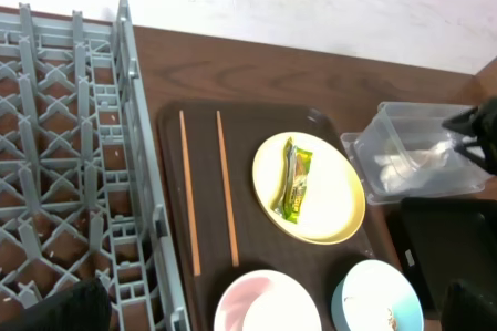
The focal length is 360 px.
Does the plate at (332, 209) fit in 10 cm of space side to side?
nope
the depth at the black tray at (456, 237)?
62.4 cm
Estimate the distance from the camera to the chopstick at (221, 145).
51.8 cm
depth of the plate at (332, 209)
54.2 cm
